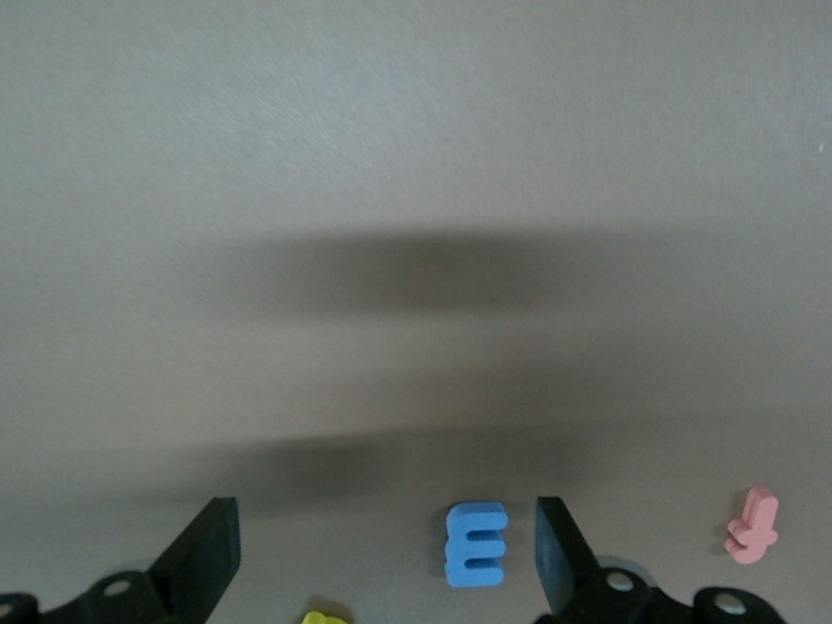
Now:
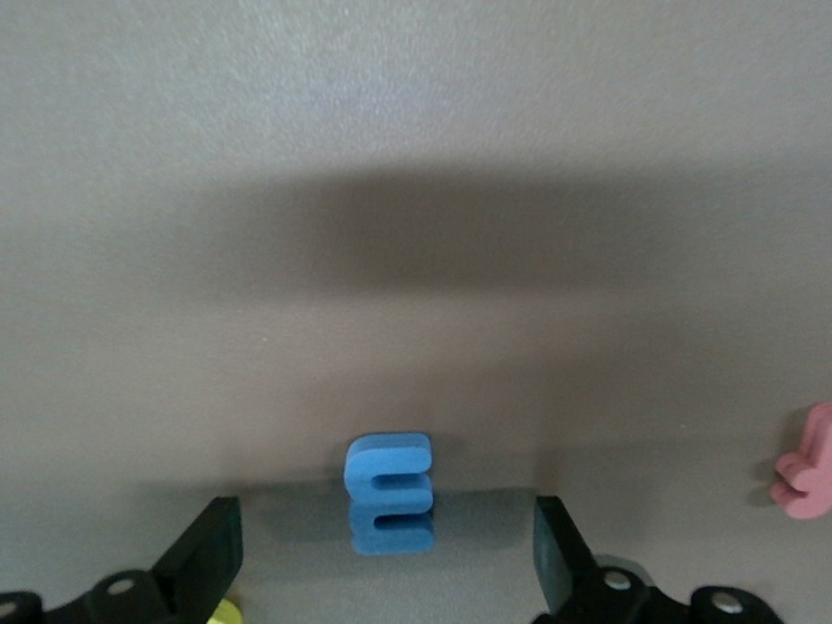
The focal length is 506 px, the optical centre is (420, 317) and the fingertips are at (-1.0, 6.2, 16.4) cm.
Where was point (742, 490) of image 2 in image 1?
[706, 543]
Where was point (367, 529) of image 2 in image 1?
[459, 568]
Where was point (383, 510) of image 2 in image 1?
[472, 555]
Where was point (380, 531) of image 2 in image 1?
[468, 569]
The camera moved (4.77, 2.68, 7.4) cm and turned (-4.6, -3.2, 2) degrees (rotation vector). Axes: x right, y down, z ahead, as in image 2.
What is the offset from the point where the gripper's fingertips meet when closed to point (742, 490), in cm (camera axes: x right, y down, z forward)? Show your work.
Match in image 1: (706, 543)
Lens distortion: small
Without the rotation = (706, 543) rotated by (4.6, 3.2, -2) degrees = (742, 492)
Shift in y = 492 - 490 = 2 px, too small to triangulate
Depth: about 14.9 cm
Right of the camera: about 9.6 cm
Down from the camera: about 5.2 cm
Offset = (right, down, depth) - fingertips = (9.6, 5.2, 14.9) - (-1.0, 6.2, 16.4) = (10.6, -1.0, -1.5) cm
Would the fingertips close on that exact spot? no
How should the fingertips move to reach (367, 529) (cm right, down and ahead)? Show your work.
Match in image 1: (459, 568)
Lens distortion: small
Without the rotation = (459, 568) rotated by (4.6, 3.2, -2) degrees = (494, 519)
Shift in x = 494 - 367 = 127 px
Pixels from centre = 494 - 420 = 74 px
Depth = (focal length * move right - pixels from centre * move ahead) / shift = (506 * 4.77 - 74 * 7.4) / 127 = (2413.62 - 547.6) / 127 = 1866.02 / 127 = 14.7 cm
Right of the camera = (x - centre x) * depth / focal length = (367 - 420) * 14.7 / 506 = -1.5 cm
Down from the camera = (y - centre y) * depth / focal length = (529 - 317) * 14.7 / 506 = 6.2 cm
Offset = (right, down, depth) - fingertips = (-1.5, 6.2, 14.7) - (-1.0, 6.2, 16.4) = (-0.5, 0.0, -1.7) cm
Would the fingertips close on that exact spot? yes
